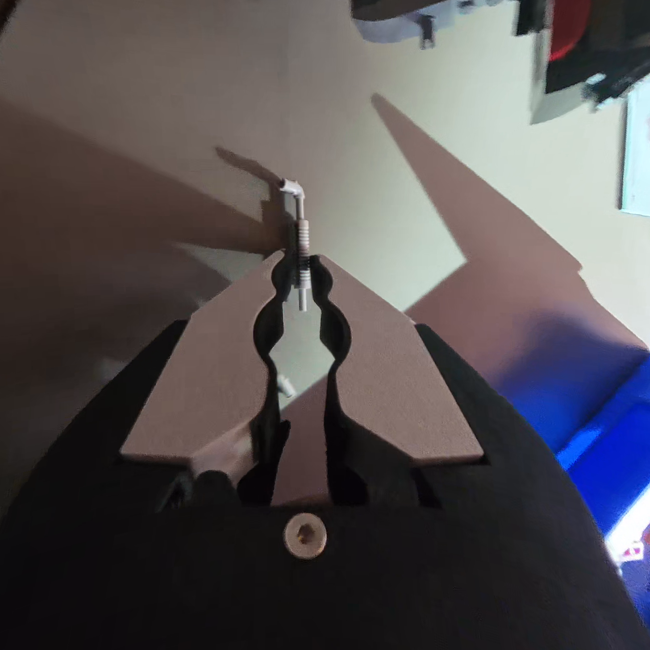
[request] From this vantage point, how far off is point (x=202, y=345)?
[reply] 9 centimetres
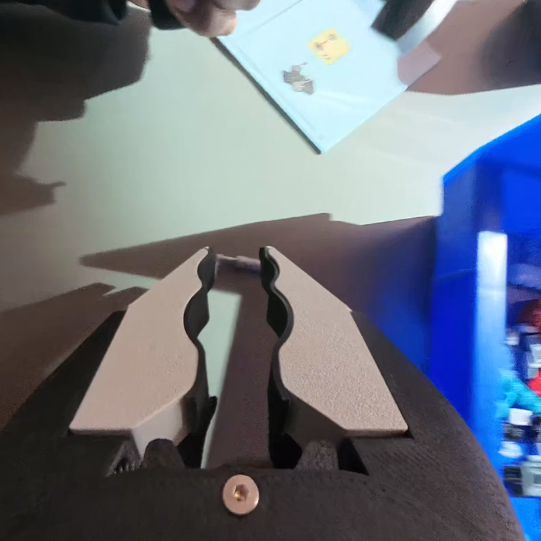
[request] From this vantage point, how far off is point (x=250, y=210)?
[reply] 19 centimetres
